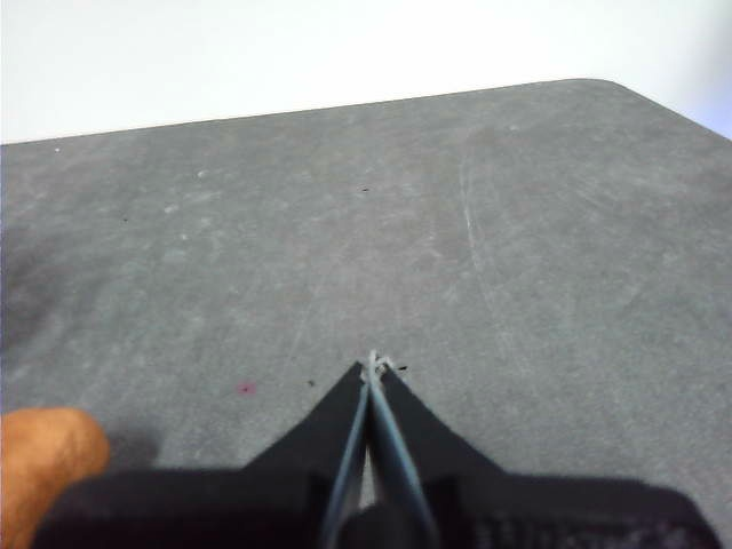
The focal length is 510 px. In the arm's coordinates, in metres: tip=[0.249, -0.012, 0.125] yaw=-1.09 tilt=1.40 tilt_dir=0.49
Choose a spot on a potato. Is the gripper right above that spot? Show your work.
Potato: pixel (46, 463)
Where the gripper would land: below the image
Offset right in the image ≈ -0.137 m
Offset up in the image ≈ 0.036 m
Image right, in the arm's axes = (cos(yaw), sin(yaw)) = (cos(-1.09), sin(-1.09)) = (0.462, -0.887)
Image up, in the arm's axes = (-sin(yaw), cos(yaw)) = (0.887, 0.462)
Move = offset right × image right + offset up × image up = -0.137 × (0.462, -0.887) + 0.036 × (0.887, 0.462) = (-0.031, 0.138) m
New position = tip + move = (0.249, -0.012) + (-0.031, 0.138) = (0.218, 0.126) m
Distance to move = √((-0.031)² + 0.138²) = 0.141 m
Lined up (within 0.02 m)? 0.141 ≥ 0.02, so no
